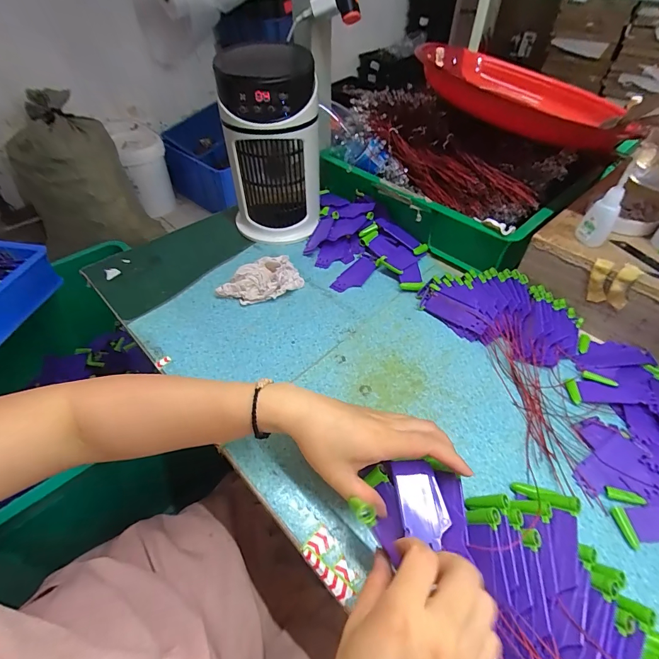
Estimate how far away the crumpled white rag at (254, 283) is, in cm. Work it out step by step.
Endpoints: (217, 297), (295, 267)
Real size ≈ 11.5 cm
Size in the image = √((295 - 217)² + (297 - 267)²) = 84 px
Focal length ≈ 360 px
Depth = focal length · real size / size in the image = 360 · 11.5 / 84 = 49.3 cm
